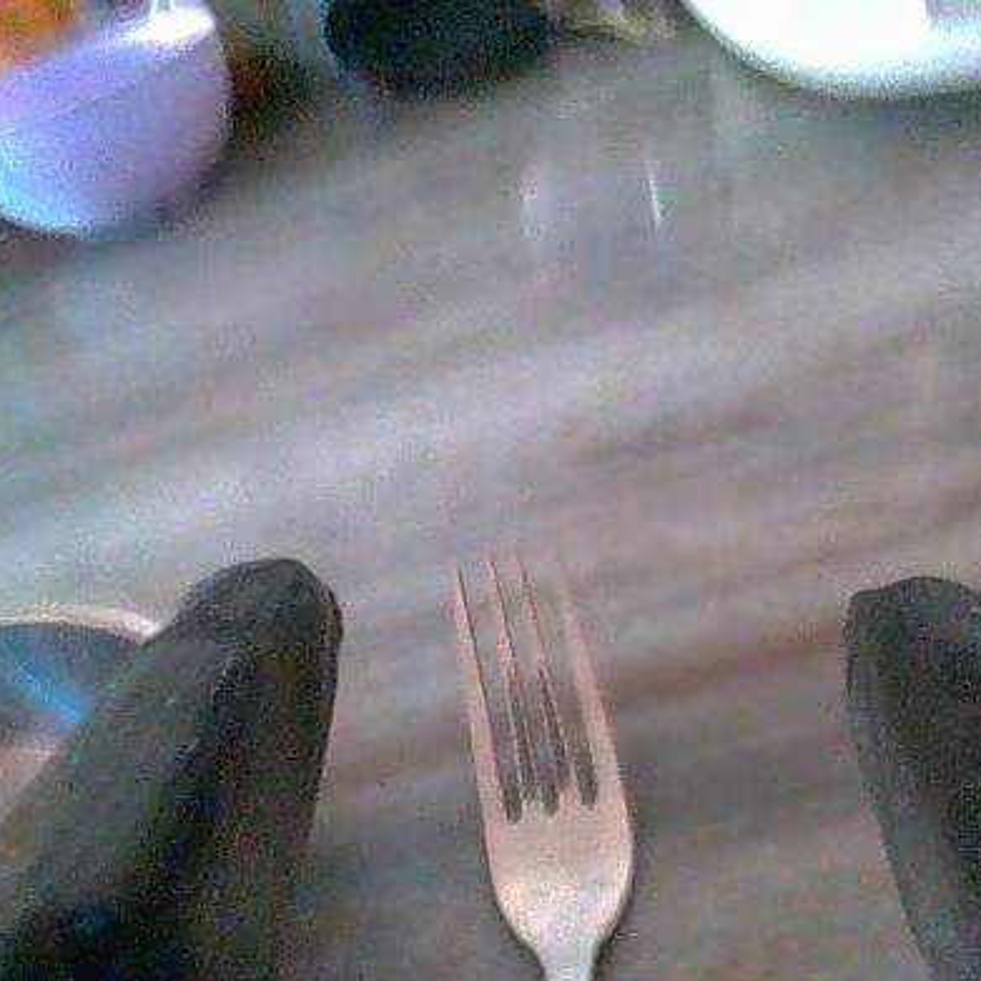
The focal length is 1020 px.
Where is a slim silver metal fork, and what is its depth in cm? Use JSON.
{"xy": [553, 829], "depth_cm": 14.5}
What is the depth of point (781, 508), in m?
0.19
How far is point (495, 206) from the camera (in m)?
0.35
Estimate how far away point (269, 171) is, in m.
0.44
